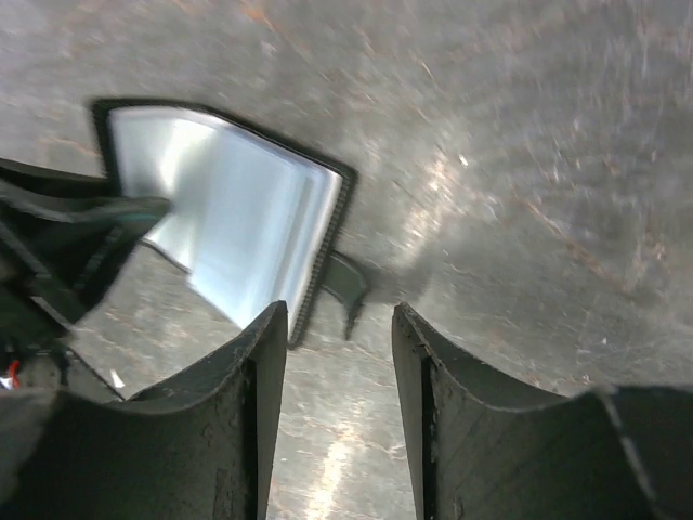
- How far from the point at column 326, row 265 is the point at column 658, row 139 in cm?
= 14.2
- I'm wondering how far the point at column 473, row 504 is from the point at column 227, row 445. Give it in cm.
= 4.0
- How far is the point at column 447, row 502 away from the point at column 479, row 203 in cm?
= 12.2
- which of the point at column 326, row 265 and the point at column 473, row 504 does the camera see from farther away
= point at column 326, row 265
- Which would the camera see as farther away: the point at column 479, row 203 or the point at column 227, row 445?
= point at column 479, row 203
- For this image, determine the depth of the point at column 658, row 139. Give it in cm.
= 13.8
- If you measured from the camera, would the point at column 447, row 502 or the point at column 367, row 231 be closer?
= point at column 447, row 502
